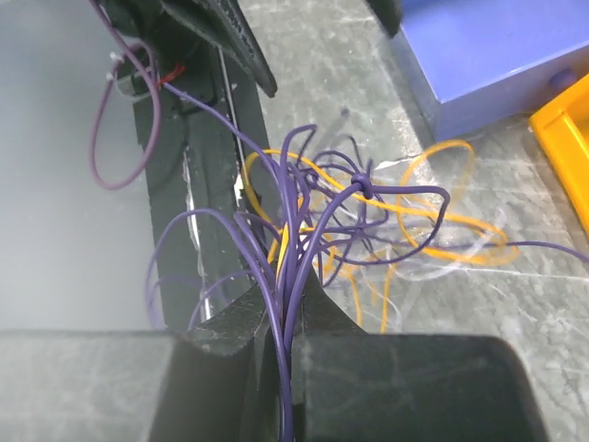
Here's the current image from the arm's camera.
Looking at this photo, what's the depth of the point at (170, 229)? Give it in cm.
43.2 cm.
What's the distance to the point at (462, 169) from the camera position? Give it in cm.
35.7 cm.
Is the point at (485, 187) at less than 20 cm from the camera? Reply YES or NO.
NO.
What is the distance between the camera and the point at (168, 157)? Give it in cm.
45.7 cm.
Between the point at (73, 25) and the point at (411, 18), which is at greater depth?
The point at (73, 25).
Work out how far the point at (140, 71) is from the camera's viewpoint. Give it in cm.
47.5 cm.
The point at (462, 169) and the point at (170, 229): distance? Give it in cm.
31.9 cm.
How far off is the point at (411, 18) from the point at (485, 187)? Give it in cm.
21.0 cm.
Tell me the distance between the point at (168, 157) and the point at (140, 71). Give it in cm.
12.3 cm.
